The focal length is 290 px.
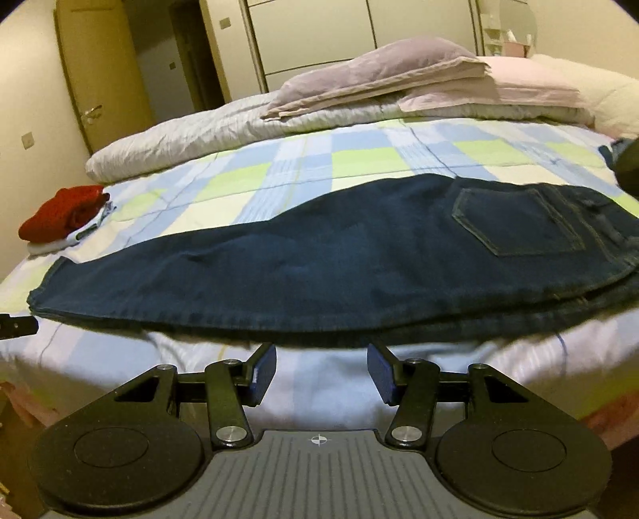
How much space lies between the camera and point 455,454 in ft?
0.16

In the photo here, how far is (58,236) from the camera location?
62.1 centimetres

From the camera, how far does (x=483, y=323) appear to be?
0.652 feet

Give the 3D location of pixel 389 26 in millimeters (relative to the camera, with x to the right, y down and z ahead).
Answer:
(675, -2220, 1866)

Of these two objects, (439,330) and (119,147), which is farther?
(119,147)

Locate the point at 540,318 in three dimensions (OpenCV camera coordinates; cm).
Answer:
(18.1, 3.2, 18.5)

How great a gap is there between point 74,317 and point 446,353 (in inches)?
16.32

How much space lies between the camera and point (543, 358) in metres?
0.17

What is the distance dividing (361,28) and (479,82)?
192.4 centimetres

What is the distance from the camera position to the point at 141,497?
35 millimetres

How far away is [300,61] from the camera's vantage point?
84.54 inches

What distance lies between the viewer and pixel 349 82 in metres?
0.85

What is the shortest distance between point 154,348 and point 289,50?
9.144 feet

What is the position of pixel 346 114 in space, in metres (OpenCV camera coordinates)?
(0.112, -0.542, 0.879)

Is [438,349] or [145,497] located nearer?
[145,497]

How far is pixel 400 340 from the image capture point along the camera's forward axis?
0.21m

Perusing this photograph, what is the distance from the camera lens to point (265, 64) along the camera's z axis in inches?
85.54

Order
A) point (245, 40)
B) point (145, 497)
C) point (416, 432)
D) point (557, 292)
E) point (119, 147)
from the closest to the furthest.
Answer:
point (145, 497), point (416, 432), point (557, 292), point (119, 147), point (245, 40)

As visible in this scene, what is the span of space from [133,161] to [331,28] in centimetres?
214.8

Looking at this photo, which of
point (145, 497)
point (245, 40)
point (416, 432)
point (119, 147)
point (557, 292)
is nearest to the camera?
point (145, 497)

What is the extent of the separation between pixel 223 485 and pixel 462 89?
1.13 metres

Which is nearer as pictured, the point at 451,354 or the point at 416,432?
the point at 416,432
